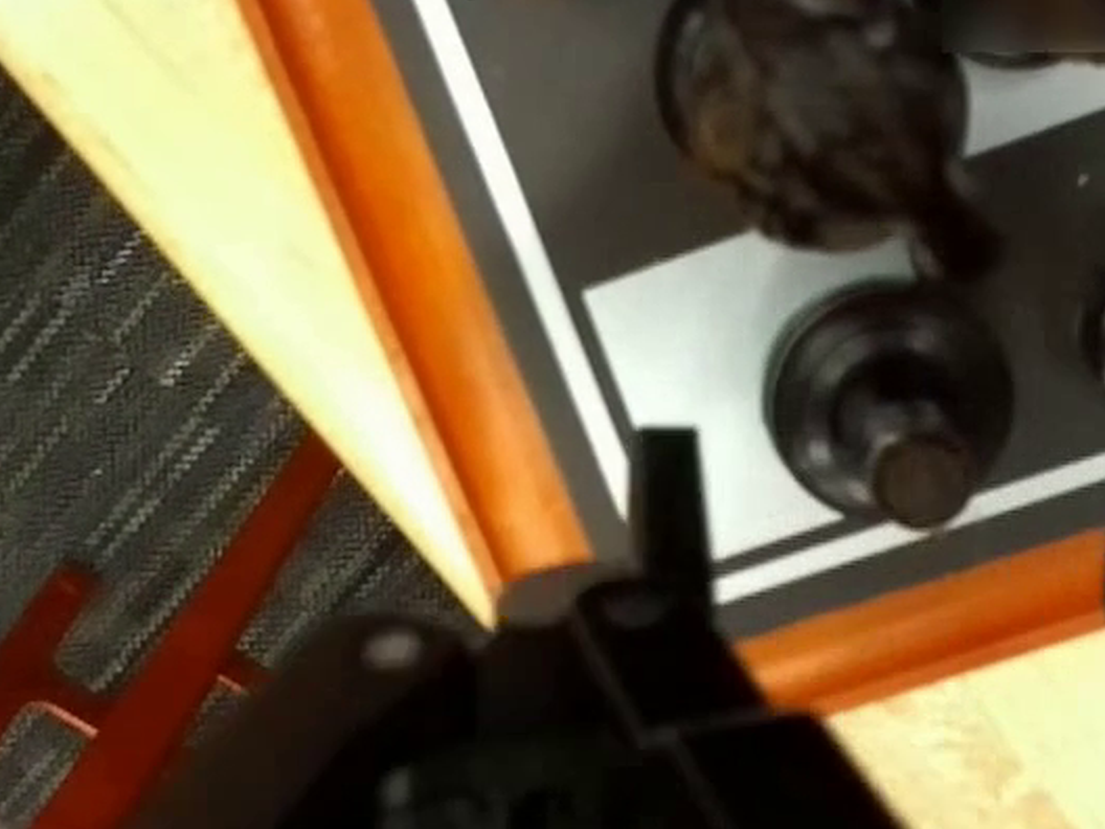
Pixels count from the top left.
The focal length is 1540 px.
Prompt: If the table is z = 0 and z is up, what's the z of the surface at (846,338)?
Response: 3.2 cm

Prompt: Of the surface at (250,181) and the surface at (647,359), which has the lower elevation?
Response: the surface at (250,181)

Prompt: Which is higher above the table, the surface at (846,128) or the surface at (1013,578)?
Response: the surface at (846,128)

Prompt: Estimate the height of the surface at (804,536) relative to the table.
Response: 2.2 cm

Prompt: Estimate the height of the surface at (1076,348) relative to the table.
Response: 2.1 cm

